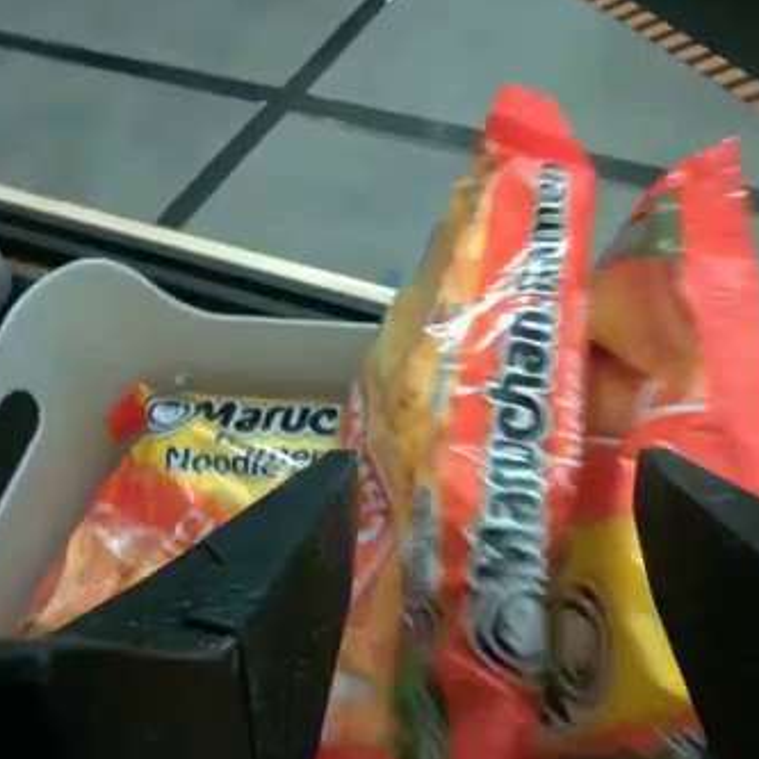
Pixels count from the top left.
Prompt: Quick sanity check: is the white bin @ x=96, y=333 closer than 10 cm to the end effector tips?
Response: No.

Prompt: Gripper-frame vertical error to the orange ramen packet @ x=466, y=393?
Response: 0.8 cm up.

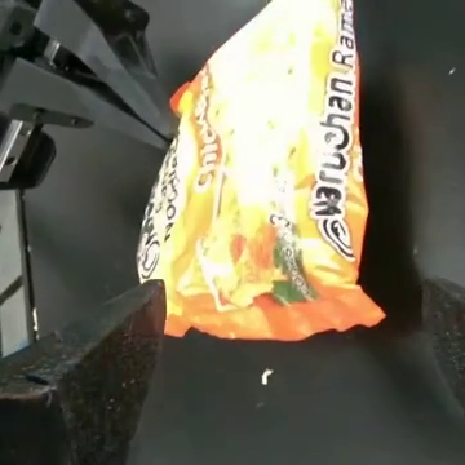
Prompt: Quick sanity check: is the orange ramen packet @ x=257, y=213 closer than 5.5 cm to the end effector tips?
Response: Yes.

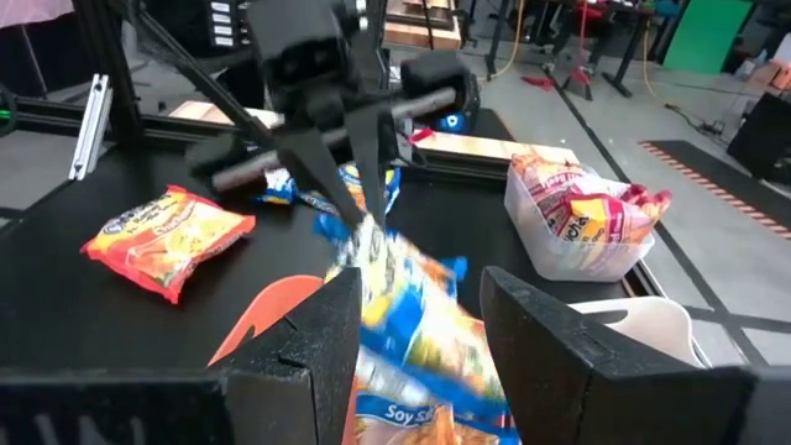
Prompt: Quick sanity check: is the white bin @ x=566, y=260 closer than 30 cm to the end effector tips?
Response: No.

